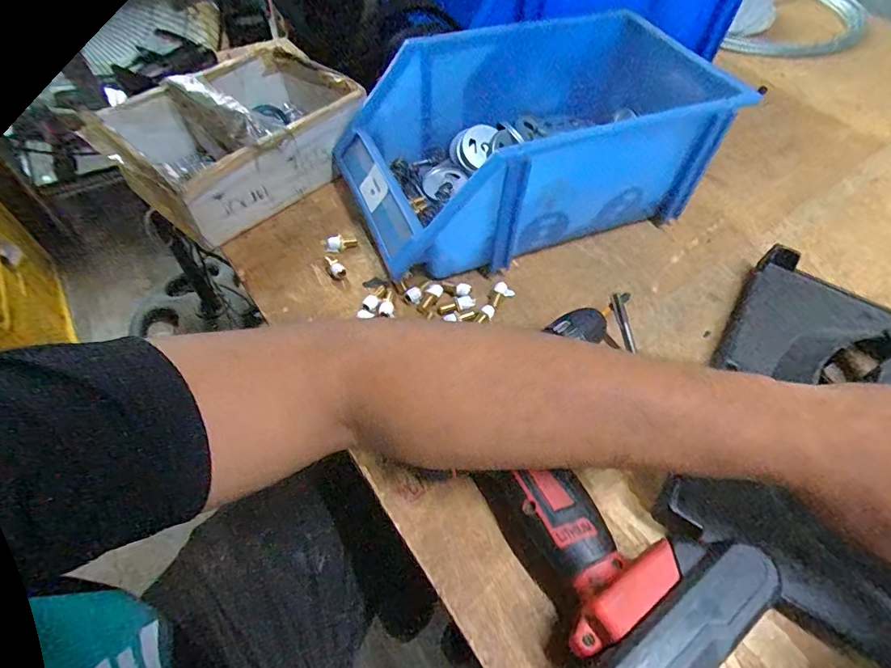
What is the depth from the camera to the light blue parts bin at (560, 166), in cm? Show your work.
Edge pixels: (338, 166), (761, 96)
Actual size across the view ≈ 41.2 cm
Size in pixels = √((761 − 338)² + (166 − 96)²) = 429 px
Focal length ≈ 460 px
Depth = focal length × actual size ÷ size in pixels = 460 × 41.2 ÷ 429 = 44.2 cm
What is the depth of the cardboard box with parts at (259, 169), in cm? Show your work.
Edge pixels: (129, 187), (362, 89)
Actual size across the view ≈ 25.3 cm
Size in pixels = √((362 − 129)² + (187 − 89)²) = 253 px
Depth = focal length × actual size ÷ size in pixels = 460 × 25.3 ÷ 253 = 46.0 cm
